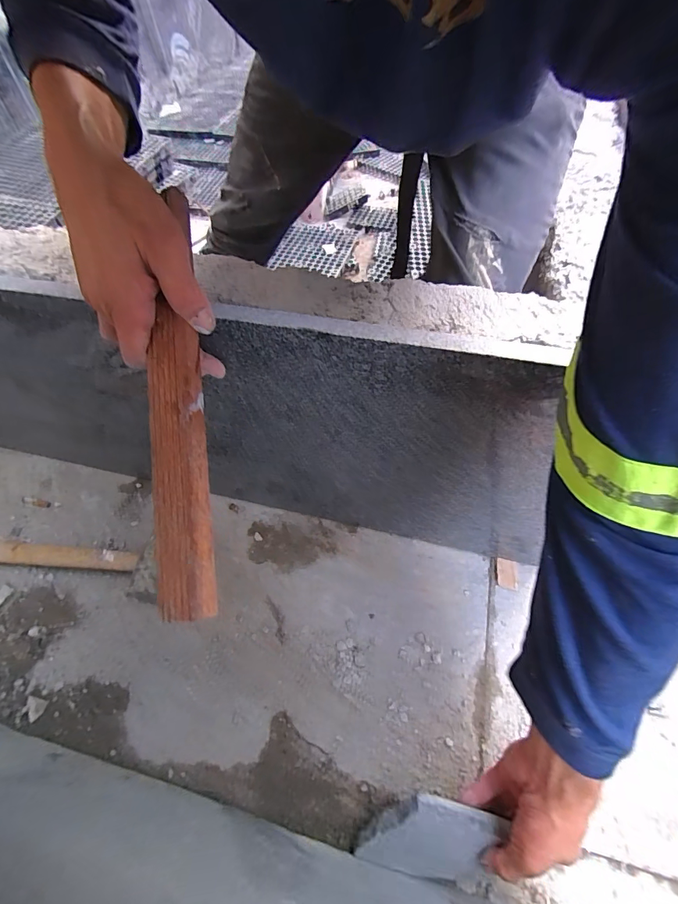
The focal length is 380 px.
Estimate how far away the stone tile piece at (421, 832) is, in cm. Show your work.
Endpoints: (364, 829), (480, 867)
True size ≈ 12.7 cm
Apparent size = √((480 - 364)² + (867 - 829)²) = 122 px
Distance from the camera = focal length · true size / apparent size = 380 · 12.7 / 122 = 39.6 cm
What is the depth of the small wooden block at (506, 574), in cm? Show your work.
Endpoints: (506, 559), (506, 589)
True size ≈ 4.5 cm
Apparent size = 589 - 559 = 30 px
Distance from the camera = focal length · true size / apparent size = 380 · 4.5 / 30 = 57.0 cm
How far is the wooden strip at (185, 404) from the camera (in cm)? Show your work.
Endpoints: (163, 190), (188, 622)
True size ≈ 30.5 cm
Apparent size = √((188 - 163)² + (622 - 190)²) = 433 px
Distance from the camera = focal length · true size / apparent size = 380 · 30.5 / 433 = 26.8 cm
